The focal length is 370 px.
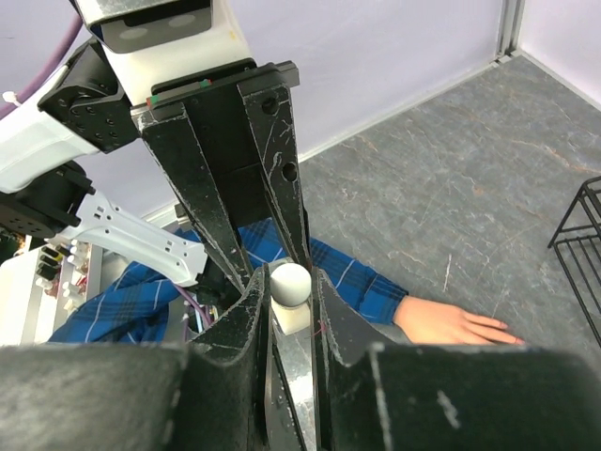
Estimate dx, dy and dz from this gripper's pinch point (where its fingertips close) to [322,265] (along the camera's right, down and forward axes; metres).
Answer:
(0.042, 0.046, 0.477)

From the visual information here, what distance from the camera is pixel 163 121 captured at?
0.153m

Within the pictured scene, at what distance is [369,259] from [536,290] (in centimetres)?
26.0

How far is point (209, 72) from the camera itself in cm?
16.6

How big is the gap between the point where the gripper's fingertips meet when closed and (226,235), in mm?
48

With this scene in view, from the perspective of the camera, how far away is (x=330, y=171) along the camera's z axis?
795mm

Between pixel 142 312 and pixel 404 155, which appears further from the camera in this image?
pixel 404 155

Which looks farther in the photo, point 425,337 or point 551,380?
point 425,337

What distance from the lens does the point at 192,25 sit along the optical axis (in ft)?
0.477

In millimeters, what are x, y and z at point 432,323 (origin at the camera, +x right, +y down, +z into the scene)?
(194, 142, 532)

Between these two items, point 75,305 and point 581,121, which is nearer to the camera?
point 581,121

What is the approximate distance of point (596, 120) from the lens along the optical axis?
2.150 ft

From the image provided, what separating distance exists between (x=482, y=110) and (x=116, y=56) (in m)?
0.768

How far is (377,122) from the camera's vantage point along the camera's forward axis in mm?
829

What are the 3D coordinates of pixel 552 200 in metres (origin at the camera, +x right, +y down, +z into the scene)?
(0.424, -0.043, 0.607)

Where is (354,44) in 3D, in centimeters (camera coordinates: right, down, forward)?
(11.2, -36.5, 73.4)

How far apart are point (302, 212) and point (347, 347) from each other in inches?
4.67

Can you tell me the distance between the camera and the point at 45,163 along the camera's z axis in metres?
0.342

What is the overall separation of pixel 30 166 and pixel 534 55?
3.060 feet

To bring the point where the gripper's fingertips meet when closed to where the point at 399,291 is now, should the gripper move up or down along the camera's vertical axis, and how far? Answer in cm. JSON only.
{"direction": "down", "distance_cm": 7.9}

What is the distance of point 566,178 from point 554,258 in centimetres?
15.8

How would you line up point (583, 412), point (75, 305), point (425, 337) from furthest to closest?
1. point (75, 305)
2. point (425, 337)
3. point (583, 412)

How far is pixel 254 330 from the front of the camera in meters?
0.087

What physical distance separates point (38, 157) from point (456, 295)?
1.886 feet

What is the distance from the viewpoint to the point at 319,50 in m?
0.720

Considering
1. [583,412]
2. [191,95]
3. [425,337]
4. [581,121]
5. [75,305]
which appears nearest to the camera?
[583,412]

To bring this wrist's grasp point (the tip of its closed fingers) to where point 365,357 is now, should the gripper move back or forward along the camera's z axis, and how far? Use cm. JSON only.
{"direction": "back", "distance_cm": 10.8}
